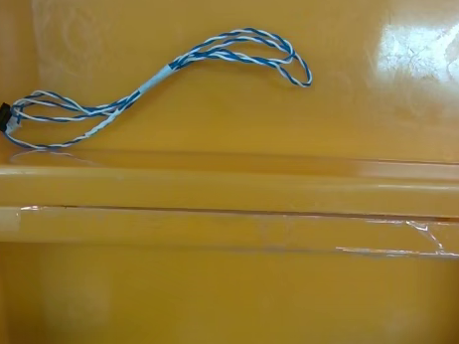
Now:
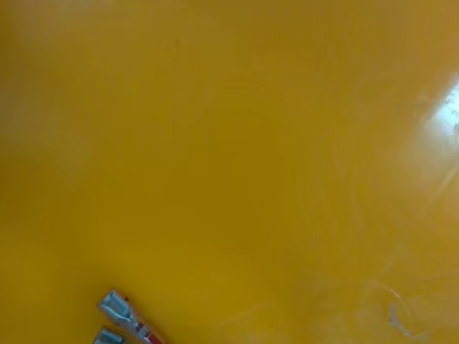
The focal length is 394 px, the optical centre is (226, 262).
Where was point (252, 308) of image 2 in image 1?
out of view
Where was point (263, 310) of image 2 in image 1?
out of view
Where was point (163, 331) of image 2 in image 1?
out of view
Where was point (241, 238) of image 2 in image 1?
out of view
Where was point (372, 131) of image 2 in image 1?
out of view
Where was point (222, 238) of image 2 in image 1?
out of view
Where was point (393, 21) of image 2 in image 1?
[195, 328]
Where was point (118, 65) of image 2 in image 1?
out of view
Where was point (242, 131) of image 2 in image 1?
out of view
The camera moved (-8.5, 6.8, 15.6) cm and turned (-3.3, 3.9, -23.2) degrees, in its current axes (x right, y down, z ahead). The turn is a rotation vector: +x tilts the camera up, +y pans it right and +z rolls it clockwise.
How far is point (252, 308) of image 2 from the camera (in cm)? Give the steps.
In image 1: out of view, so can't triangulate
Estimated depth ≈ 11.3 cm
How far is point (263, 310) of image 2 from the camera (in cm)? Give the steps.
In image 1: out of view, so can't triangulate
Estimated depth ≈ 11.4 cm
